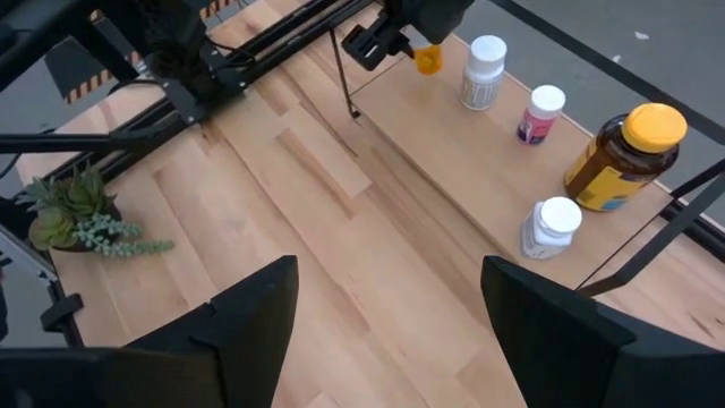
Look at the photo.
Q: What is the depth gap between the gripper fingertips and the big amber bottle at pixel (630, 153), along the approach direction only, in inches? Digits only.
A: 10.0
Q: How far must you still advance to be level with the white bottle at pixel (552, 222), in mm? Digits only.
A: 243
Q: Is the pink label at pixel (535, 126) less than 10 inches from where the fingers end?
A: No.
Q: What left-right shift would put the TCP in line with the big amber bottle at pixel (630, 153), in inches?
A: right: 9.9
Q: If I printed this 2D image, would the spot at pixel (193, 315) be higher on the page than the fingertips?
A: No.
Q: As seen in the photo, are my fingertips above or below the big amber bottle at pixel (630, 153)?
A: Below.
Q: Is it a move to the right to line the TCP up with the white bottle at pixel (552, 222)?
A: Yes.
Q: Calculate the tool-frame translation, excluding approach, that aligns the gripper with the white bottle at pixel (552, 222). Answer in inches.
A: right: 7.2; down: 3.5
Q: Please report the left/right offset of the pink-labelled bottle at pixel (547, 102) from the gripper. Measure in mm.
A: right: 211
